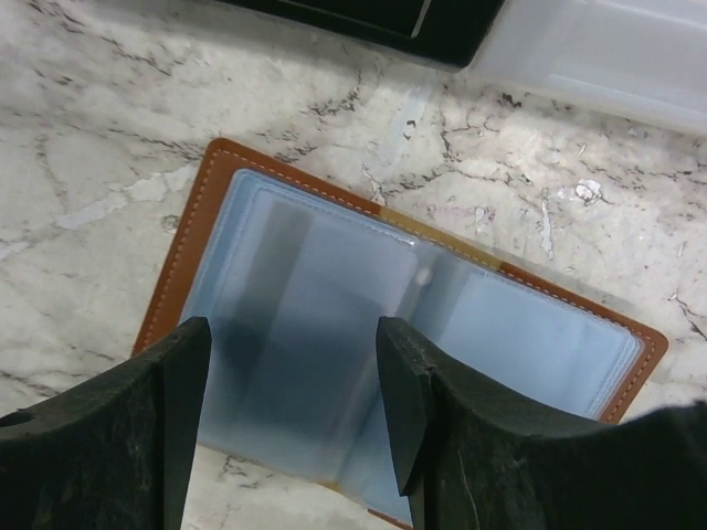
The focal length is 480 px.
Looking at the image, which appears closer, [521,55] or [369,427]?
[521,55]

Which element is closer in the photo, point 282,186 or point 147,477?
point 147,477

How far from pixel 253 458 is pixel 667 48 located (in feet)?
0.567

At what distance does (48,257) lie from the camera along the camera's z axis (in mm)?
157

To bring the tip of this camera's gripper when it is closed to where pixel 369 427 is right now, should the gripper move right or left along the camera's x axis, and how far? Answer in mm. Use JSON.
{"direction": "right", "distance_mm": 24}

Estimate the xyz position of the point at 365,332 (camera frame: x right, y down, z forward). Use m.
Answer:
(0.004, 0.023, 0.163)

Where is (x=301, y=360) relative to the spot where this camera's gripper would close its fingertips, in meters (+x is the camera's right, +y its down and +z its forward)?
(0.000, 0.014, 0.016)

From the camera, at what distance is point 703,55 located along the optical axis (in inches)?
4.40

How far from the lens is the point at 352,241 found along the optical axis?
0.155 meters

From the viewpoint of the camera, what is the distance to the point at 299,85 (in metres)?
0.148

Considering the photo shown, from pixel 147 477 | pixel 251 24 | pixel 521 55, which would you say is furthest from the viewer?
pixel 251 24

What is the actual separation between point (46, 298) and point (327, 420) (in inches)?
4.27

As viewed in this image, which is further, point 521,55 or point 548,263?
point 548,263

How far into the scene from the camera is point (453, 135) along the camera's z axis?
153mm

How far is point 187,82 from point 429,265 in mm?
97

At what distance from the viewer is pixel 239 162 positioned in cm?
15.2

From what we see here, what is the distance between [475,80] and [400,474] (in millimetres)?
116

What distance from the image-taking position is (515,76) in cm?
11.9

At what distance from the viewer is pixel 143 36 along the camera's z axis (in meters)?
0.142

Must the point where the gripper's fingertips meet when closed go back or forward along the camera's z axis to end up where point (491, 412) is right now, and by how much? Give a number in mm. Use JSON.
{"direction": "back", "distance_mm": 71}

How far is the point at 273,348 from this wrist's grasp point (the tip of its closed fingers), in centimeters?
1.9

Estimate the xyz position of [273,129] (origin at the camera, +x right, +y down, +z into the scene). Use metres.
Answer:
(-0.026, -0.043, 0.150)

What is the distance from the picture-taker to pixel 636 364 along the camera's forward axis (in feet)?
0.570

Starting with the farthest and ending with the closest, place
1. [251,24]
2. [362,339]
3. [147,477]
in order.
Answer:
[362,339]
[251,24]
[147,477]

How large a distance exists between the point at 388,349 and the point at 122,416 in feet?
0.245

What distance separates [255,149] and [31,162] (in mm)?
75

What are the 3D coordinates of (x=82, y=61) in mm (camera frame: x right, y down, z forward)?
(-85, -64, 143)
